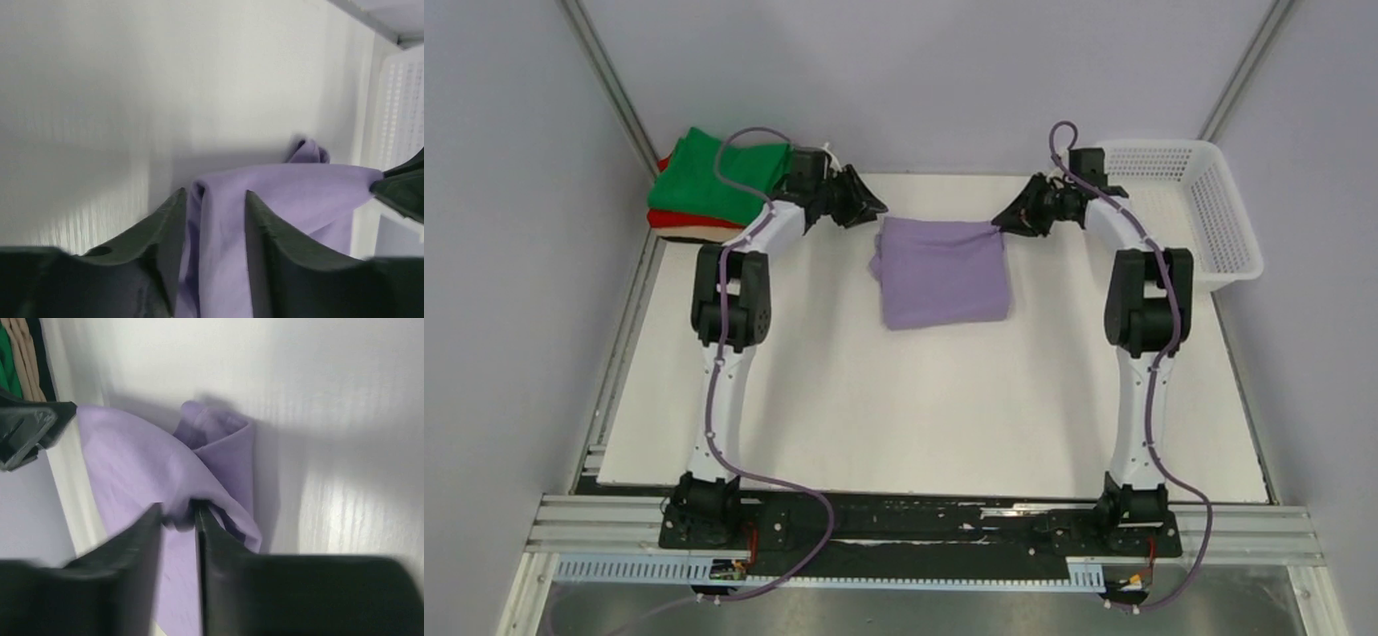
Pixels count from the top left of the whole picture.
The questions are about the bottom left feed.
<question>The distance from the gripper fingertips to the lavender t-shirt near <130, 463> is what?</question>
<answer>About 3.3 inches.</answer>
